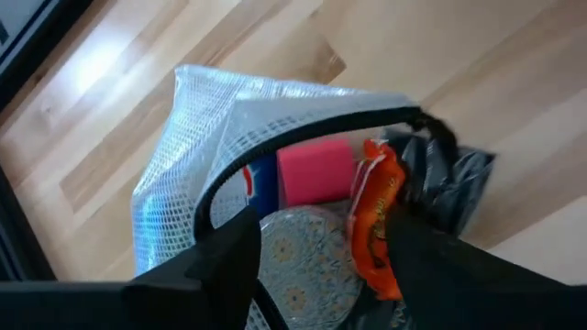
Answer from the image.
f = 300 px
is the point at (292,193) behind the point at (441,57) depth-wise
No
Work out how far the point at (561,256) is from the camera's viewpoint.
Maybe 15.9 cm.
the point at (97,277) further from lens than the point at (348,261)
Yes
Estimate the distance between the camera and the point at (271,297).
Estimated at 13.7 cm.
What's the camera depth reading for the point at (334,304)?
Maybe 13.9 cm.
